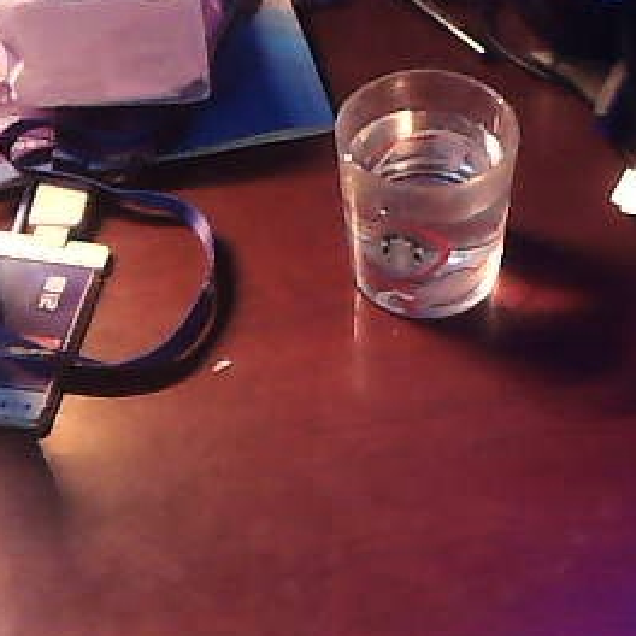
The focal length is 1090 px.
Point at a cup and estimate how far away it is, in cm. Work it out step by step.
Pixel: (425, 138)
Edges: (427, 71), (427, 316)
Size in pixels = 316 - 71 = 245 px
True size: about 11.2 cm
Depth = focal length * true size / size in pixels = 1090 * 11.2 / 245 = 49.8 cm
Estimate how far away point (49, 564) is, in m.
0.429
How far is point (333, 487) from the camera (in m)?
0.457
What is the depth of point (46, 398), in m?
0.475
